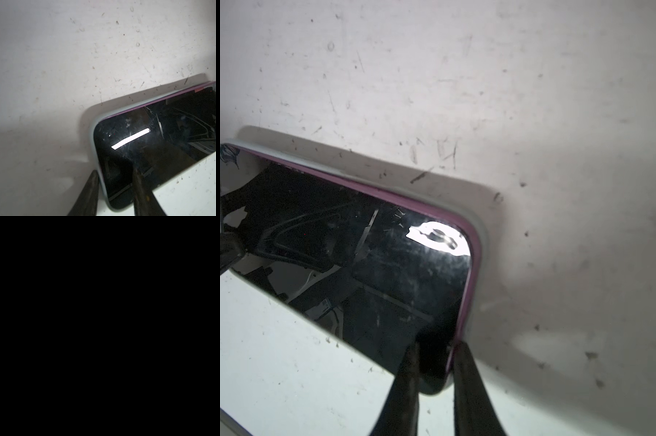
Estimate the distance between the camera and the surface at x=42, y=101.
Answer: 8 cm
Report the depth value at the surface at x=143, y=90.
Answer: 11 cm
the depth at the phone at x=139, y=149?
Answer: 10 cm
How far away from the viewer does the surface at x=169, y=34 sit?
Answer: 11 cm
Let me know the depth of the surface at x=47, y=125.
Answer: 9 cm
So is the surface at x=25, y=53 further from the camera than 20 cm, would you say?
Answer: no
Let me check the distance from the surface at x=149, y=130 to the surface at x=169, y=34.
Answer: 9 cm
